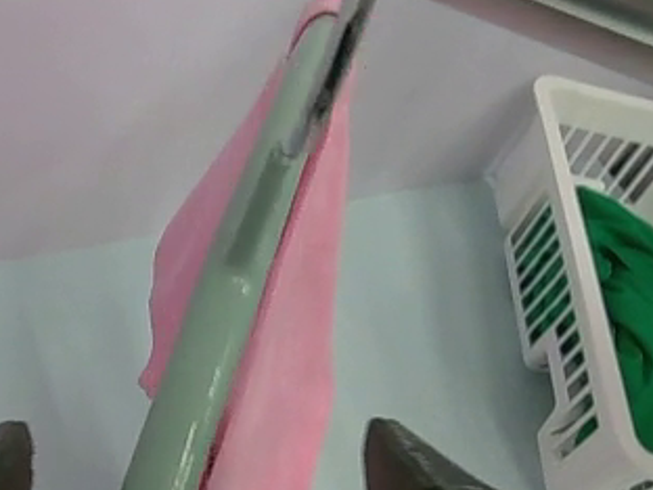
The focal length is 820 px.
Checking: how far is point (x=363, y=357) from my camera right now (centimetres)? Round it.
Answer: 75cm.
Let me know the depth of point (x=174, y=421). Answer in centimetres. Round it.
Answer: 12cm.
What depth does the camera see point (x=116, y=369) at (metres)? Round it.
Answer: 0.65m.
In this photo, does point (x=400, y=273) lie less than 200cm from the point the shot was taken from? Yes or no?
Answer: Yes.
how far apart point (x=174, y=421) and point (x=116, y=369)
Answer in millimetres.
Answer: 560mm.
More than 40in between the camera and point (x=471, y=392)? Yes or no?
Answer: No.
